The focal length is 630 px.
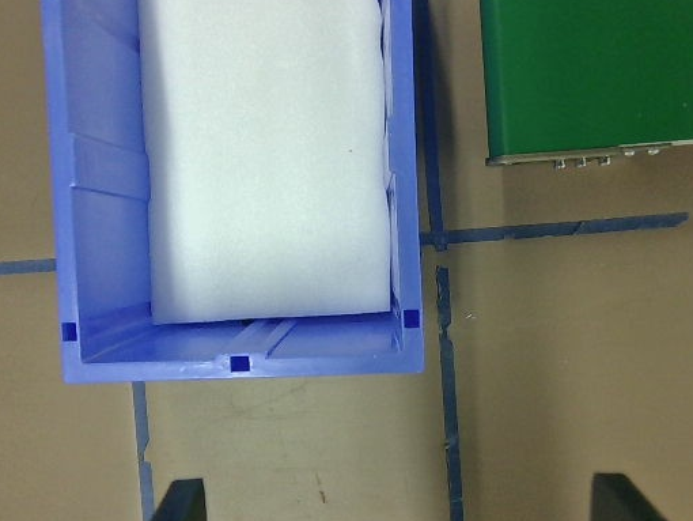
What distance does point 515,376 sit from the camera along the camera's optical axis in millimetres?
471

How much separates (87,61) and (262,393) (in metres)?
0.261

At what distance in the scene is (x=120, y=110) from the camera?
0.416 m

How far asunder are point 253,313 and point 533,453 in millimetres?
235

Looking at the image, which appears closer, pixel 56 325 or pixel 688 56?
pixel 688 56

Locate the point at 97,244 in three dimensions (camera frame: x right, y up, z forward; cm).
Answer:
(-14.8, 1.0, 37.4)

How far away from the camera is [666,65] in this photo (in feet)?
1.272

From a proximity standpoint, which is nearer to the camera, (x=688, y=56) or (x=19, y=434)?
(x=688, y=56)

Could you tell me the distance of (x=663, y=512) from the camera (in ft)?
1.548

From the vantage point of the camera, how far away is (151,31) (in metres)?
0.447

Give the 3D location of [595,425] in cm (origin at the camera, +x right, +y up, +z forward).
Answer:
(18.7, -12.3, 47.0)

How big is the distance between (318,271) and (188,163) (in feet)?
0.395

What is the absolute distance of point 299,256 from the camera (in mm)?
446

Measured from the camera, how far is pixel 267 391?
18.99 inches

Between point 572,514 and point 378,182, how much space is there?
0.954 ft

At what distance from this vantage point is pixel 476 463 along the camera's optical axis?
0.477 metres

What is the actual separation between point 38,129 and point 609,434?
0.488m

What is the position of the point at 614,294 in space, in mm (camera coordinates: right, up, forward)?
(198, -25, 463)

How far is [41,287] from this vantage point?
48.7 cm

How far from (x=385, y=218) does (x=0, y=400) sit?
33.5 cm

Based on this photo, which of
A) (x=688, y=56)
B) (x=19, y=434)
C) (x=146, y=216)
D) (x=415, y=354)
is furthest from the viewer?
(x=19, y=434)

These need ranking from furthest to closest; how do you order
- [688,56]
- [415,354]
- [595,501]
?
[688,56]
[415,354]
[595,501]
